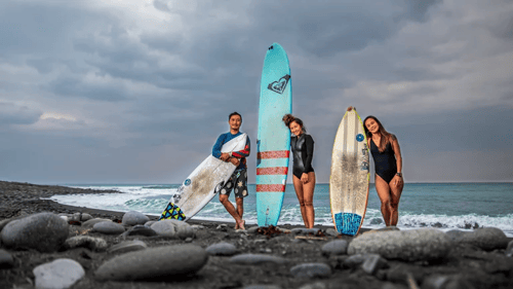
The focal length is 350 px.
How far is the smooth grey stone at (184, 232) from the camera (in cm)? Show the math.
Endpoints: (177, 231), (195, 231)
True span ≈ 21.7 cm
Apparent span = 195 - 177 = 18 px
Distance from the camera = focal length × true span / apparent span = 350 × 21.7 / 18 = 421.9 cm
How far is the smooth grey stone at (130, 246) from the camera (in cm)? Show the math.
Endpoints: (108, 251), (146, 244)
True span ≈ 34.9 cm
Apparent span = √((146 - 108)² + (251 - 244)²) = 39 px
Distance from the camera = focal length × true span / apparent span = 350 × 34.9 / 39 = 313.2 cm
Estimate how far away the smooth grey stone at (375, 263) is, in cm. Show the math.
Endpoints: (361, 265), (387, 265)
True span ≈ 17.9 cm
Apparent span = 387 - 361 = 26 px
Distance from the camera = focal length × true span / apparent span = 350 × 17.9 / 26 = 241.0 cm
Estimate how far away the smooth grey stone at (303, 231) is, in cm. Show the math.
Endpoints: (290, 230), (319, 231)
True span ≈ 36.0 cm
Apparent span = √((319 - 290)² + (231 - 230)²) = 29 px
Distance from the camera = focal length × true span / apparent span = 350 × 36.0 / 29 = 434.5 cm
